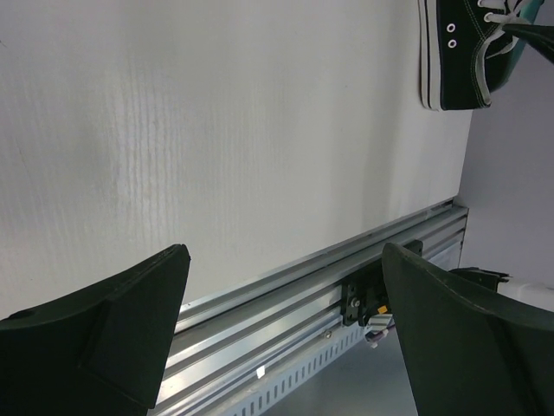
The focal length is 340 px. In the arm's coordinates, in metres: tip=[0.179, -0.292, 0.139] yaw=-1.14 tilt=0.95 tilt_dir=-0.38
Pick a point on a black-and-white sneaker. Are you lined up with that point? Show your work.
Black-and-white sneaker: at (460, 29)
Where the gripper would land, going straight down: (159, 202)
Gap right in the picture ≈ 0.349 m
Gap up in the picture ≈ 0.149 m
Picture right, in the arm's axes = (cos(yaw), sin(yaw)) = (cos(-1.14), sin(-1.14)) = (0.418, -0.909)
Picture up, in the arm's axes = (-sin(yaw), cos(yaw)) = (0.909, 0.418)
Move = gap right × picture right + gap up × picture up = 0.349 × (0.418, -0.909) + 0.149 × (0.909, 0.418) = (0.281, -0.255) m
Goal = tip + move = (0.179, -0.292) + (0.281, -0.255) = (0.460, -0.547) m
Distance to move = √(0.281² + (-0.255)²) = 0.379 m
Lined up (within 0.02 m)? 0.379 ≥ 0.02, so no
